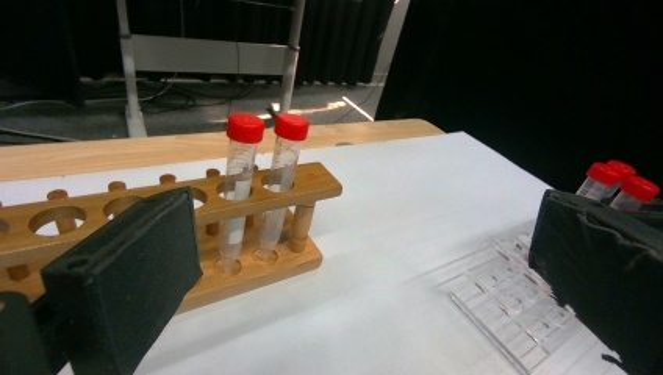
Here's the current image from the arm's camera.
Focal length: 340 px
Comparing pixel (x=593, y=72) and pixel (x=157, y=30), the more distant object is pixel (x=157, y=30).
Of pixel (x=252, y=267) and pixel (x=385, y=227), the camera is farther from pixel (x=385, y=227).
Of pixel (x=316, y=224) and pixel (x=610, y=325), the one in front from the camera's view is pixel (x=610, y=325).
